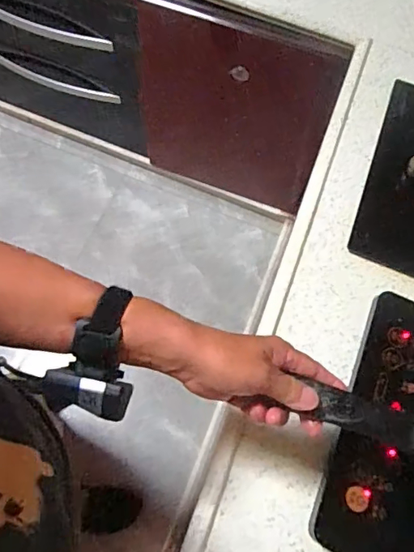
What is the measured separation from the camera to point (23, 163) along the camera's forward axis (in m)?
1.58

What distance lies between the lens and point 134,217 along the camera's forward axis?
1.48m

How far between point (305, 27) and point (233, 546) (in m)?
0.76

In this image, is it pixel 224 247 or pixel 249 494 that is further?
pixel 224 247

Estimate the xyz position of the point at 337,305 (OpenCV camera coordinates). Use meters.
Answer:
(0.172, 0.033, 0.667)

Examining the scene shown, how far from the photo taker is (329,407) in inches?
17.52

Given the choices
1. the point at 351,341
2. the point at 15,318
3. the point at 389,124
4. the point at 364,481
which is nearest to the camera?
the point at 15,318

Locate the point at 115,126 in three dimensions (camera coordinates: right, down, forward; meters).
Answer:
(-0.273, -0.454, 1.431)

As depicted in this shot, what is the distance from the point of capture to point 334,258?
0.69m

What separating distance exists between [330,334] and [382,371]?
0.09m

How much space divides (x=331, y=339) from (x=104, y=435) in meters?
0.90

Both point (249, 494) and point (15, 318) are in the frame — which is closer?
point (15, 318)

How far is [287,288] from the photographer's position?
0.67 metres

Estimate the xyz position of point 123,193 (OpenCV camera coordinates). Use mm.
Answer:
(-254, -263, 1499)

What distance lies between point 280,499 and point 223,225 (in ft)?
3.29

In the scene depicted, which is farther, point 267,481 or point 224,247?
point 224,247

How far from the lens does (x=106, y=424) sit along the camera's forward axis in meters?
1.39

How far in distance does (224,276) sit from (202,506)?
3.050ft

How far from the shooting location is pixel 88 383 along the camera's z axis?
424 mm

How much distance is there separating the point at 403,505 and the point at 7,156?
58.29 inches

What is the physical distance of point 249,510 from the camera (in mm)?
592

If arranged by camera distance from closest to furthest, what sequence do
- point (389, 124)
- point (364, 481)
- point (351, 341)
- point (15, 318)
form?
1. point (15, 318)
2. point (364, 481)
3. point (351, 341)
4. point (389, 124)

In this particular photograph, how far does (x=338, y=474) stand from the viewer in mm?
560
